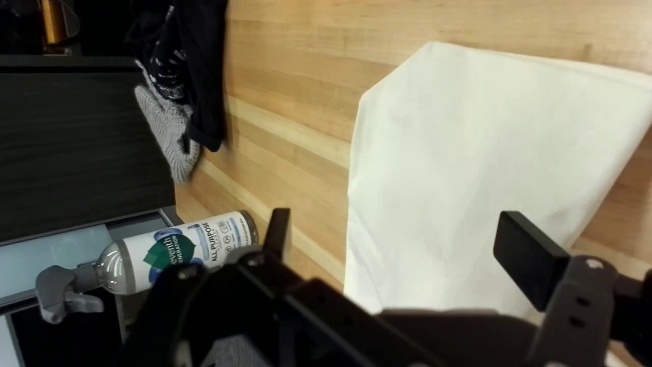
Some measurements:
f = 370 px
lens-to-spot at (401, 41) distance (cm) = 29.6
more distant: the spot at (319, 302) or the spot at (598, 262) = spot at (598, 262)
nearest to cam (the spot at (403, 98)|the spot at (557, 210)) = spot at (557, 210)
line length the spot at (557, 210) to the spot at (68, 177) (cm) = 102.1
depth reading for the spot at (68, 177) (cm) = 89.9
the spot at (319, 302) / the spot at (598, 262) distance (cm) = 8.9
